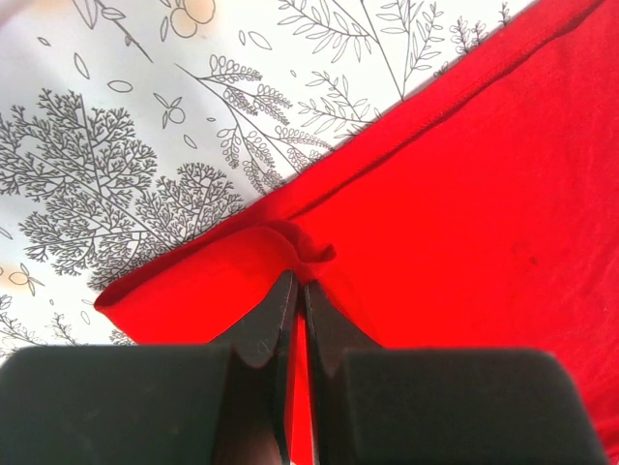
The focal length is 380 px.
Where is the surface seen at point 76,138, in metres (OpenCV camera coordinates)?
(-0.079, -0.034, 0.132)

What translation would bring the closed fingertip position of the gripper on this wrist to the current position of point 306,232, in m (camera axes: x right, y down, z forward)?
(0.003, -0.020, 0.026)

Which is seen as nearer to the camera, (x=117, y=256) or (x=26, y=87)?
(x=26, y=87)

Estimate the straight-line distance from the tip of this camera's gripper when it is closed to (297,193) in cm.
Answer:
4.0

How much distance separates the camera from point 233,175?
15.6cm

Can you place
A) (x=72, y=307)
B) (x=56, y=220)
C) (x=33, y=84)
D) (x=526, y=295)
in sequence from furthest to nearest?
(x=526, y=295) > (x=72, y=307) > (x=56, y=220) > (x=33, y=84)

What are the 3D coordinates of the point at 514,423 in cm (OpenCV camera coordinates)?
(1.6, 1.4, 2.9)

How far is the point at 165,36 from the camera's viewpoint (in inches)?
4.83

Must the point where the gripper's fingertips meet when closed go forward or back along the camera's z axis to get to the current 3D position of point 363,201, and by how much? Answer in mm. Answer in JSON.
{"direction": "forward", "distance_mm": 28}

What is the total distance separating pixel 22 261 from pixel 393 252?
0.168 m

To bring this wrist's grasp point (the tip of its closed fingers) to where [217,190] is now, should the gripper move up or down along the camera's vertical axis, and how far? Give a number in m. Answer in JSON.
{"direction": "up", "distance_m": 0.037}

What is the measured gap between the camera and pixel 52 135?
0.426ft

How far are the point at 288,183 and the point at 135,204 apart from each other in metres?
0.063

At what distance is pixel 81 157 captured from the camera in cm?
13.6

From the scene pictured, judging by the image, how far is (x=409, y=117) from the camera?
6.31 inches

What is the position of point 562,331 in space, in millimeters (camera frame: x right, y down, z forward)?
(204, 75, 294)

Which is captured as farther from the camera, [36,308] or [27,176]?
[36,308]

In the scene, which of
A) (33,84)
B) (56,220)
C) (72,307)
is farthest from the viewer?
(72,307)

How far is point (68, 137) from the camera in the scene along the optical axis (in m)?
0.131

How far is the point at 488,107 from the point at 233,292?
0.139 meters

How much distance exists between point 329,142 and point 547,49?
10.1cm

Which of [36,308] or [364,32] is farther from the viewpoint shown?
[36,308]

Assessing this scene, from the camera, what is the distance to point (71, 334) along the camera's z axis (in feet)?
0.587

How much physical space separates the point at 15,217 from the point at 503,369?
0.551 ft

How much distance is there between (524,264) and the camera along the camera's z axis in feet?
0.765

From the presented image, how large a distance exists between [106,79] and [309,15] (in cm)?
7.2

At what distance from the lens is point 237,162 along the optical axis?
15.3 centimetres
